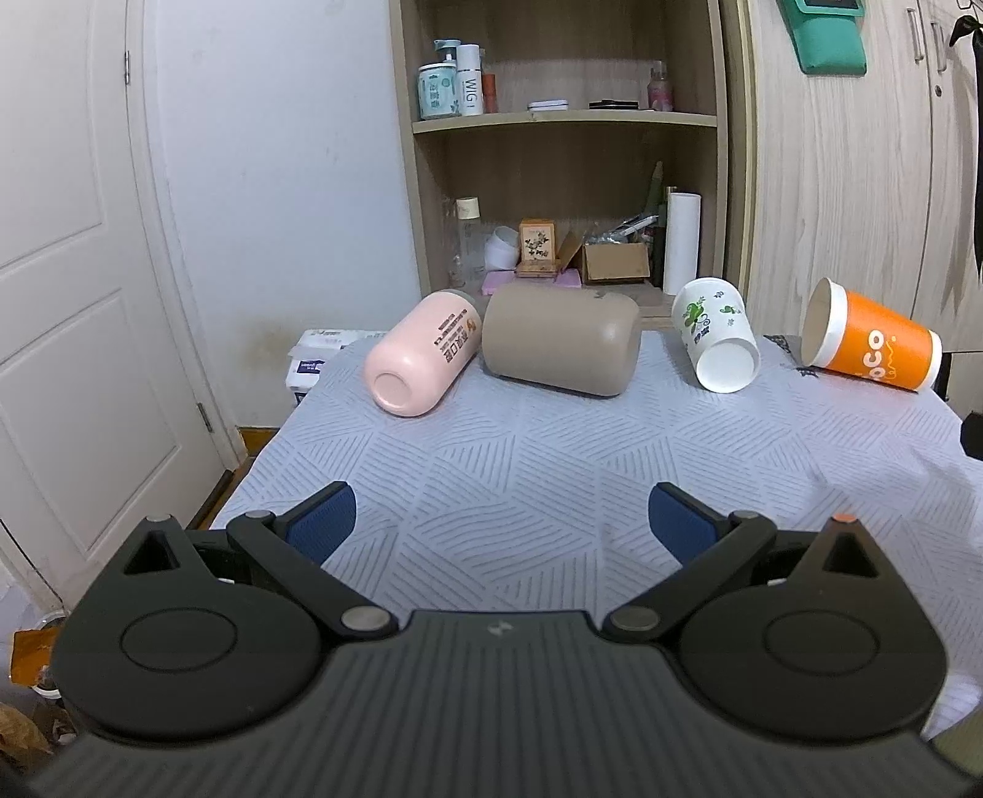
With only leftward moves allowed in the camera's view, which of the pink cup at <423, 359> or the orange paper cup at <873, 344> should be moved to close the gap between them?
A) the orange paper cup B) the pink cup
A) the orange paper cup
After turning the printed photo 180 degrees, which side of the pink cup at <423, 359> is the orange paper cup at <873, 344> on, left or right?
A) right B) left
B) left
